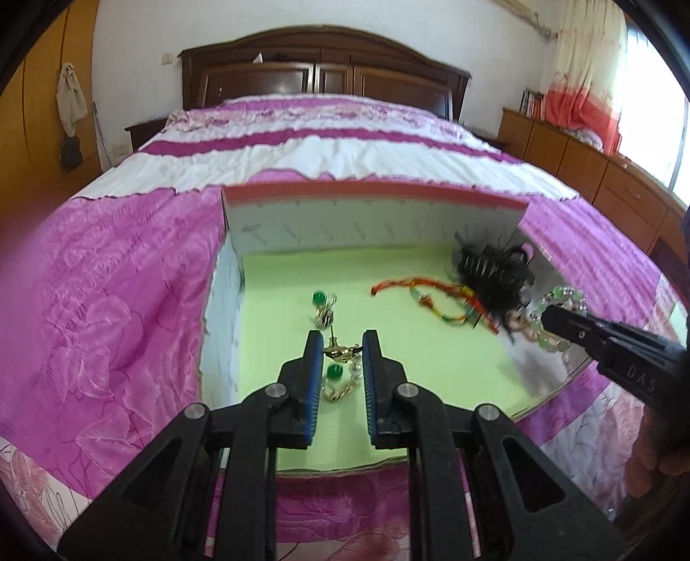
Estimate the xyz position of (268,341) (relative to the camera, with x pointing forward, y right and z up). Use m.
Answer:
(0.172, -0.049, -0.045)

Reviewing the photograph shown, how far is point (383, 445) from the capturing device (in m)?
0.064

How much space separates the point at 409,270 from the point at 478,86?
223.6cm

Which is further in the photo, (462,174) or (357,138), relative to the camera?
(357,138)

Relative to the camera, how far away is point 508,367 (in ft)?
0.538

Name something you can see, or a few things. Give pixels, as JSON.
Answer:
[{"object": "bed", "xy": [108, 302]}]

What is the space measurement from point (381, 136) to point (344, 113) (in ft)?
1.447

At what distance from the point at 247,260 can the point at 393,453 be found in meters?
0.172

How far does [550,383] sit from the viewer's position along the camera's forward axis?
15.0cm

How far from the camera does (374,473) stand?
0.112m

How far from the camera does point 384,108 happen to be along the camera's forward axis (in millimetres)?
1152

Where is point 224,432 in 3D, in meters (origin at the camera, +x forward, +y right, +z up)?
(0.060, -0.033, -0.044)

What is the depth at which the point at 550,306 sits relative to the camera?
5.35 inches

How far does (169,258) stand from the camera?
0.647 feet

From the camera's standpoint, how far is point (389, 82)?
54.66 inches

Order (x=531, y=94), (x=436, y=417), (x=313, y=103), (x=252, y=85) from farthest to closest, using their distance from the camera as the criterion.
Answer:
(x=531, y=94) > (x=252, y=85) > (x=313, y=103) > (x=436, y=417)

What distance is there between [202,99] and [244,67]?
336mm

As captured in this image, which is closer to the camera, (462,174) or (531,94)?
(462,174)
